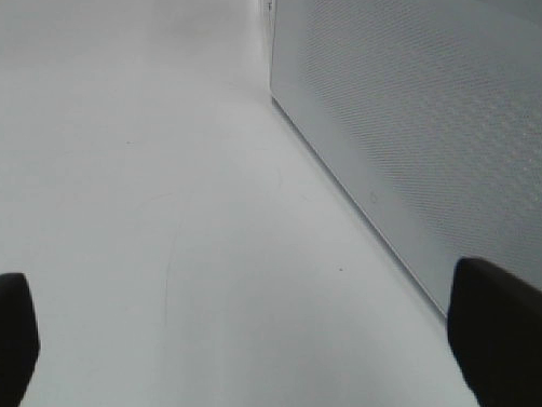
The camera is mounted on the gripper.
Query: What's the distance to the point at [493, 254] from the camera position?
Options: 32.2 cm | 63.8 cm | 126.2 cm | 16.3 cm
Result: 32.2 cm
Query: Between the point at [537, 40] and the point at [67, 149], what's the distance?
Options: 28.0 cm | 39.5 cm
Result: 39.5 cm
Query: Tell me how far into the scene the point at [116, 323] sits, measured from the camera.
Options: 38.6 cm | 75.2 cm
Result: 38.6 cm
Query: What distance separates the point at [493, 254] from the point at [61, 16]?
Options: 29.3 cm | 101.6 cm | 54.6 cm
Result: 54.6 cm
